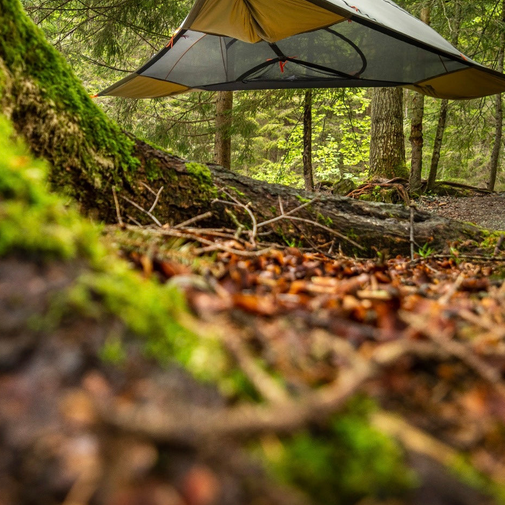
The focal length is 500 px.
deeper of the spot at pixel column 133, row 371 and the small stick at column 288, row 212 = small stick at column 288, row 212
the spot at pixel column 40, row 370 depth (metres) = 0.453
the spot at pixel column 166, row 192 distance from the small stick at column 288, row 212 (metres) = 0.272
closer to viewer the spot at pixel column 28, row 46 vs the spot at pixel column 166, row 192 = spot at pixel column 28, row 46
